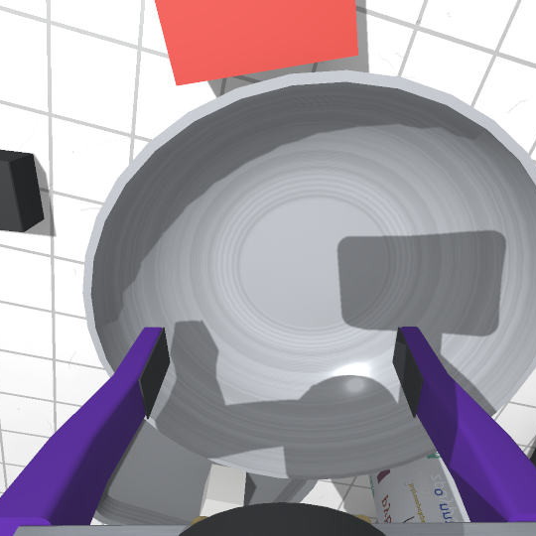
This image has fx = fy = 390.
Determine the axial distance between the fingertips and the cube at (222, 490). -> 2.8 centimeters.
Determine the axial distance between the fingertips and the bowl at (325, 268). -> 4.2 centimeters.
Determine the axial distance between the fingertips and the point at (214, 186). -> 3.0 centimeters.
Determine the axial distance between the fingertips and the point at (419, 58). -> 4.5 centimeters.
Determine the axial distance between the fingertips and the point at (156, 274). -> 2.1 centimeters.
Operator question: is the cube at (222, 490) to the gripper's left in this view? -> Yep.
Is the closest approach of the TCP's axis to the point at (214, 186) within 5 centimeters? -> Nope.
